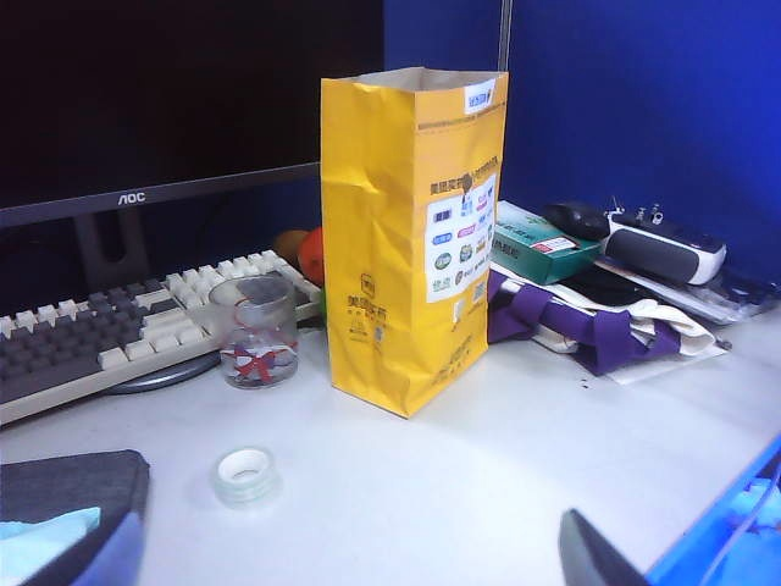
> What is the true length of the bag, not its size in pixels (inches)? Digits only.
12.6
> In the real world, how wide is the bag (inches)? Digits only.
5.8
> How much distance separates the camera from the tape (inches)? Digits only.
16.9
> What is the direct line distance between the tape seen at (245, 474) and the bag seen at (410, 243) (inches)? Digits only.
8.6
